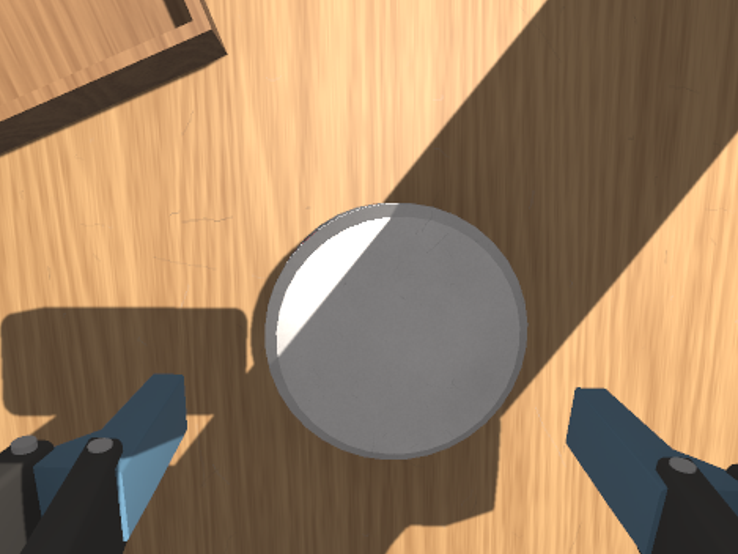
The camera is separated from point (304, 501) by 21.3 cm.
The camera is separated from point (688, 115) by 20.6 cm.
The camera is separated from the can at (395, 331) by 17.1 cm.
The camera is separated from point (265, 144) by 19.4 cm.
